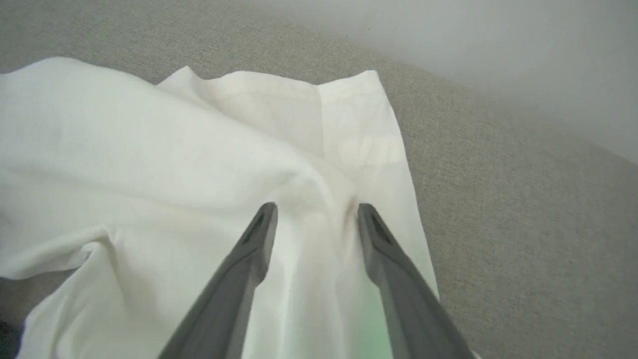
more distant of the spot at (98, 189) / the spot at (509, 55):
the spot at (509, 55)
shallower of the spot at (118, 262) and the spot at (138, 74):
the spot at (118, 262)
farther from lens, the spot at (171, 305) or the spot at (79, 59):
the spot at (79, 59)
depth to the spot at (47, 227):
12.8 cm
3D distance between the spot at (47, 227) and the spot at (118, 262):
4.7 cm
